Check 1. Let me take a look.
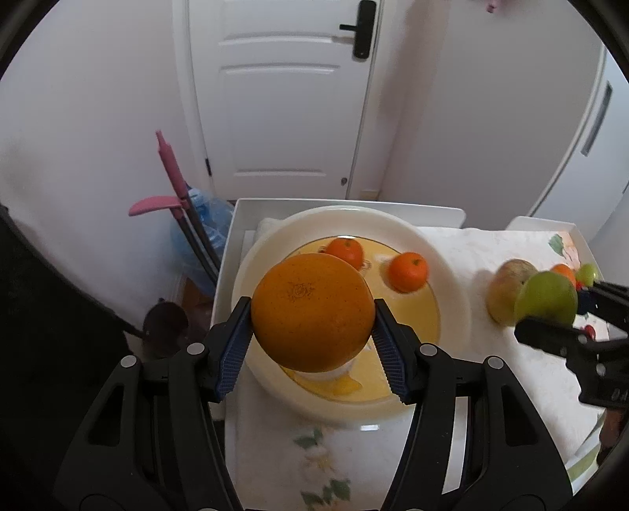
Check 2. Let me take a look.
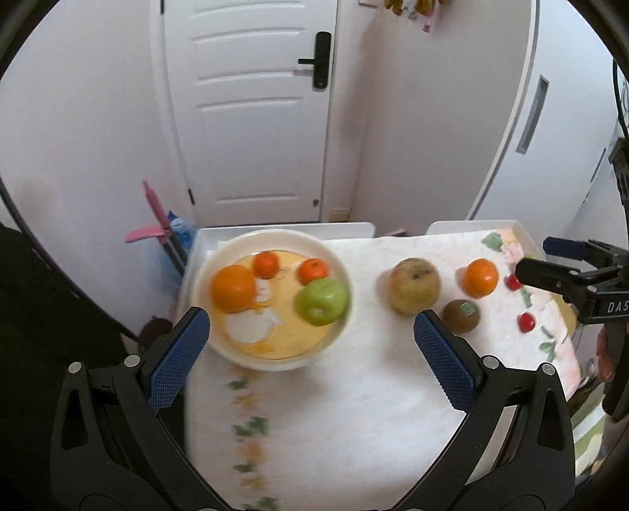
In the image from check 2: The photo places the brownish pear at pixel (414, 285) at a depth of 0.263 m.
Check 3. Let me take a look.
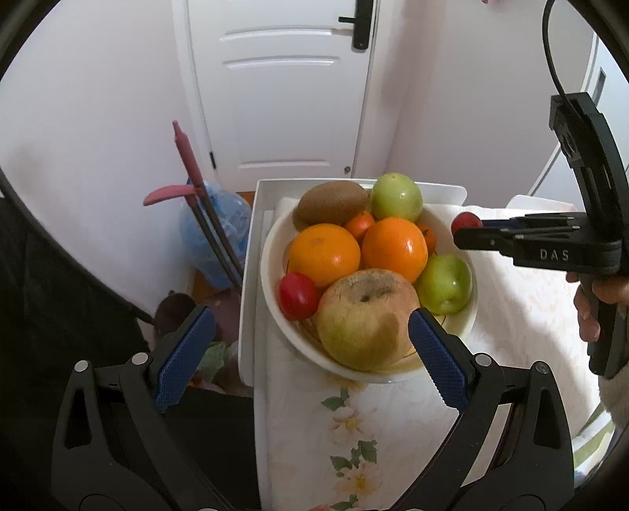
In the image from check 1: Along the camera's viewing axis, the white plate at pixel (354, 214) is 0.238 m out.
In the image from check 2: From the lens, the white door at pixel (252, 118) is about 0.989 m away.
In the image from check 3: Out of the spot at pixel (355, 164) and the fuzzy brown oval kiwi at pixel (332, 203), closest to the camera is the fuzzy brown oval kiwi at pixel (332, 203).
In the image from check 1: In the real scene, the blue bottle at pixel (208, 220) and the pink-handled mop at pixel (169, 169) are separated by 0.446 m, point to point.
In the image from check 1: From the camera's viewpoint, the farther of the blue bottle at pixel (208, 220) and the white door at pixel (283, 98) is the white door.
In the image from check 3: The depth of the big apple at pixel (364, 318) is 0.129 m.
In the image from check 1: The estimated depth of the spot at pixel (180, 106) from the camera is 0.821 m.
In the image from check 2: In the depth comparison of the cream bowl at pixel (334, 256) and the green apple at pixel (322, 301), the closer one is the green apple.
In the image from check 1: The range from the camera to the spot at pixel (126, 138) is 0.511 m.
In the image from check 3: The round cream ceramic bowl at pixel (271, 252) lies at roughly 0.197 m from the camera.
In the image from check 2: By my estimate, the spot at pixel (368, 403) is 0.214 m from the camera.
